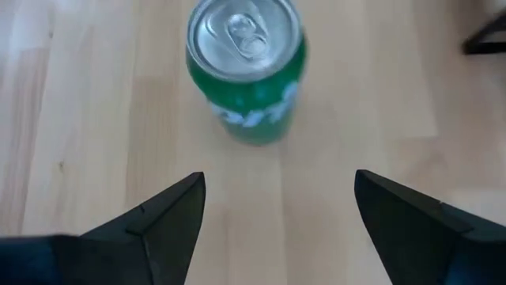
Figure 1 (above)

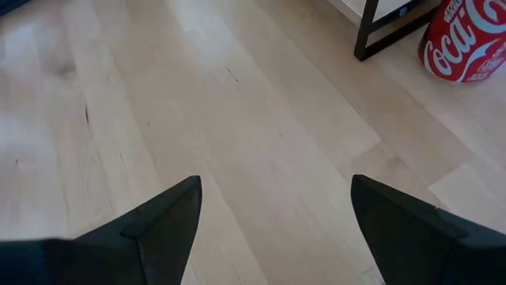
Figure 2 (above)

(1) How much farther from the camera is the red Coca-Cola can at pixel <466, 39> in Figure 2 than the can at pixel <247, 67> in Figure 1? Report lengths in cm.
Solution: 6.3 centimetres.
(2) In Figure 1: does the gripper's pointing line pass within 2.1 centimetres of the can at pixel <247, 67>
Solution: No.
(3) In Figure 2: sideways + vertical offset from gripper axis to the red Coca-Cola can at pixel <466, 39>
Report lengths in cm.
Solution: 14.6 centimetres right and 6.0 centimetres up.
